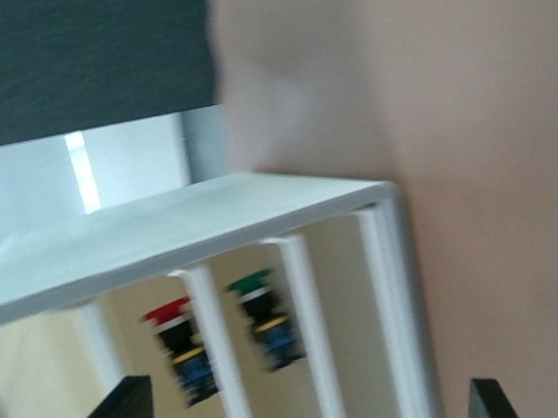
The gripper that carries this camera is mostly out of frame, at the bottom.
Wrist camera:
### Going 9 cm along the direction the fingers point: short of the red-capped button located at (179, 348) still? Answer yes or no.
Yes.

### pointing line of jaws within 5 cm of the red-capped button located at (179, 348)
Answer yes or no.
No.

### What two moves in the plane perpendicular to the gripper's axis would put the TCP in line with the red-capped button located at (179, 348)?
Left: 11.3 cm and down: 6.4 cm.

